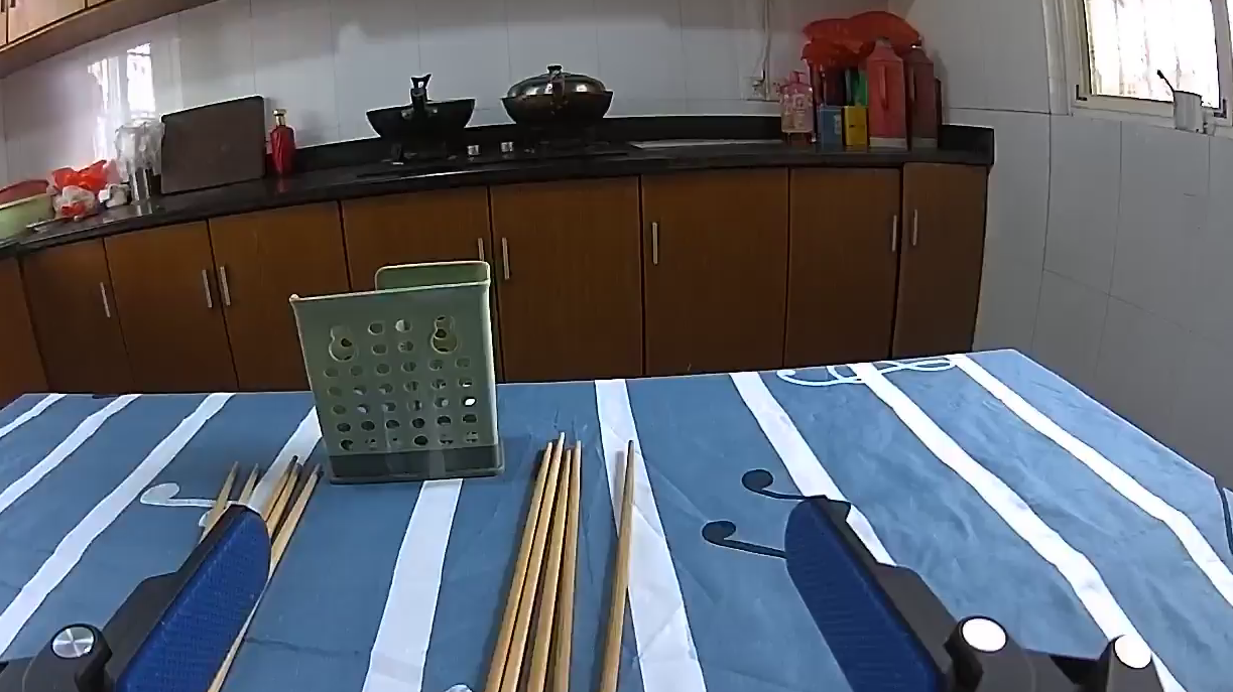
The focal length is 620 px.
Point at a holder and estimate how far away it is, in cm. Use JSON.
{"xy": [400, 370], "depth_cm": 41.0}
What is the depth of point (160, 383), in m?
1.626
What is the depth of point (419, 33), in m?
1.896
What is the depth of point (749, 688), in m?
0.238
